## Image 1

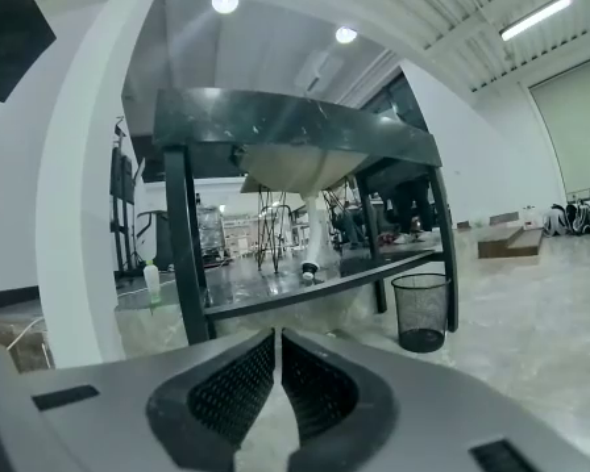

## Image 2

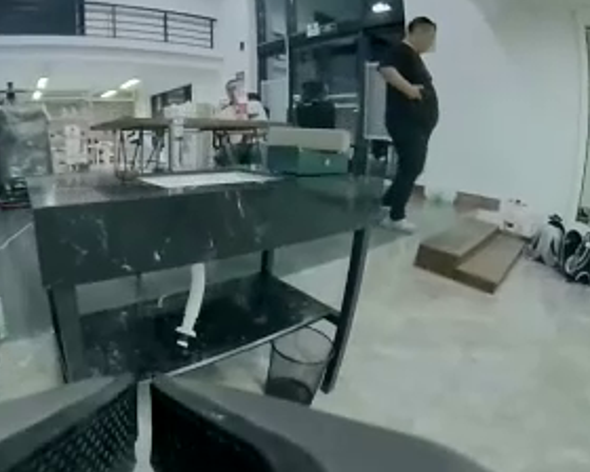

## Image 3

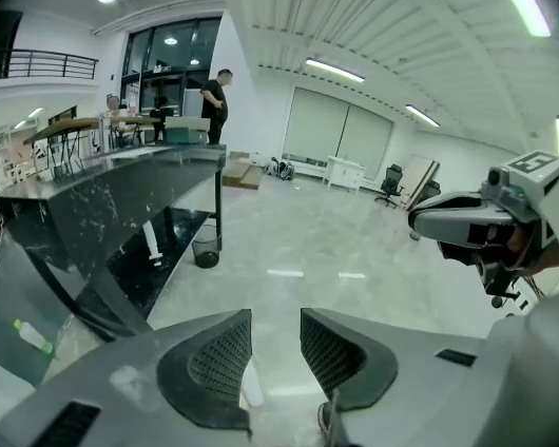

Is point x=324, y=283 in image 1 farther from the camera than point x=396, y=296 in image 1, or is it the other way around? point x=396, y=296 in image 1
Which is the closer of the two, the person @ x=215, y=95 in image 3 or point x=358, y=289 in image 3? point x=358, y=289 in image 3
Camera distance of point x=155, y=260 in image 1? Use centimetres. about 269.1 centimetres
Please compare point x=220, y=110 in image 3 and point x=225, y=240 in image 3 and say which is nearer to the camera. point x=225, y=240 in image 3
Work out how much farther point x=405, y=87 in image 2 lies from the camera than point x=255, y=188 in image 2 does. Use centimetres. about 197.2 centimetres
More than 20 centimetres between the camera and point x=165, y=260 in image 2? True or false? true
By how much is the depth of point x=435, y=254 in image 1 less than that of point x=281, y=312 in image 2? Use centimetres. 42.7 centimetres
